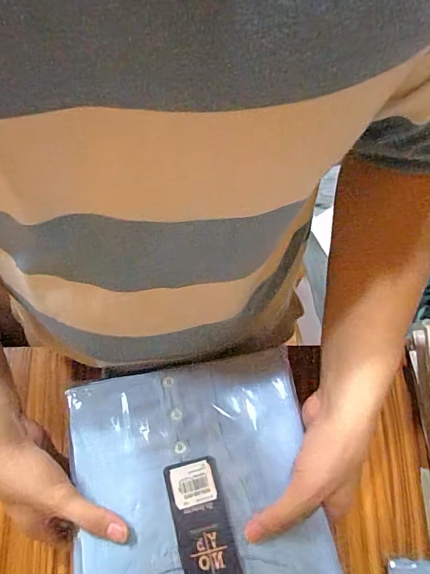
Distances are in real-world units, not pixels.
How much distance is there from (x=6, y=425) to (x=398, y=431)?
0.405m

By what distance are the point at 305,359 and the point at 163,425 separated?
0.686 ft

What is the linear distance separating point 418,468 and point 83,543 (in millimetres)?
353

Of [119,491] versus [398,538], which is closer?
[119,491]

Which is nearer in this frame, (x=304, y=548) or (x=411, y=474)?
(x=304, y=548)

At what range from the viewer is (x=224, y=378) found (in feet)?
1.297

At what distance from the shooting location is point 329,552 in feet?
1.083

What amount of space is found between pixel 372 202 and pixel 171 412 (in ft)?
0.818

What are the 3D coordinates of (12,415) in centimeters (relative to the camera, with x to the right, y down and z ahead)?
(-17.7, 11.2, 34.9)

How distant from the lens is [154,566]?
32.4 centimetres

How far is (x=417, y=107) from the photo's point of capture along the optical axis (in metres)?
0.276

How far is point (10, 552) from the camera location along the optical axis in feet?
1.388

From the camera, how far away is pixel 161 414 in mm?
377

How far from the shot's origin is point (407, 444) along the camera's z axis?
0.465 metres

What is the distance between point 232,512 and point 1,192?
0.962 ft

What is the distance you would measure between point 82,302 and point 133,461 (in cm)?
15.4

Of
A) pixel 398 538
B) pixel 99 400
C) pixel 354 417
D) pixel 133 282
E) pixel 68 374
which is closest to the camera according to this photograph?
pixel 133 282

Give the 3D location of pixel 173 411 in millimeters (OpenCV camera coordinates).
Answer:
(-39, 115, 375)

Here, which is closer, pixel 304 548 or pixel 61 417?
pixel 304 548

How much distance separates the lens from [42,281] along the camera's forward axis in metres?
0.300

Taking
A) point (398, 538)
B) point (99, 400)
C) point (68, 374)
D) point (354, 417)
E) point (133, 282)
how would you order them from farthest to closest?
point (68, 374) > point (398, 538) > point (99, 400) > point (354, 417) > point (133, 282)

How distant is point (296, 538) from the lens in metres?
0.333

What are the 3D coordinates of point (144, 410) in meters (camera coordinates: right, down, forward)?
(-0.066, 0.115, 0.378)
